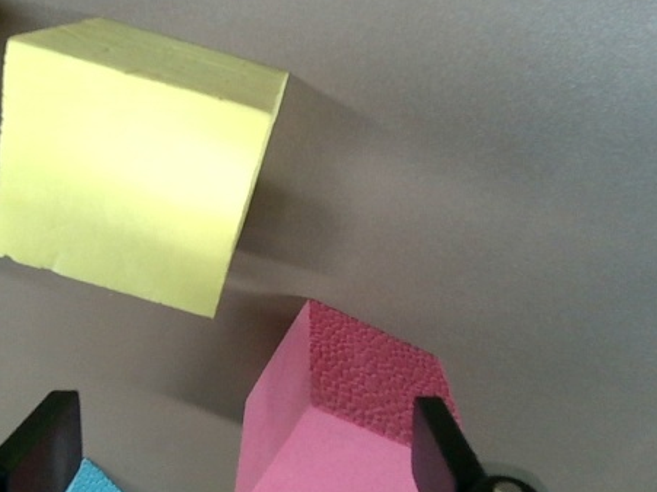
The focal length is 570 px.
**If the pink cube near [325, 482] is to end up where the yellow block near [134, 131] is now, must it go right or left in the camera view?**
Left.

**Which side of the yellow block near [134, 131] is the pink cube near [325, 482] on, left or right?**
Right.

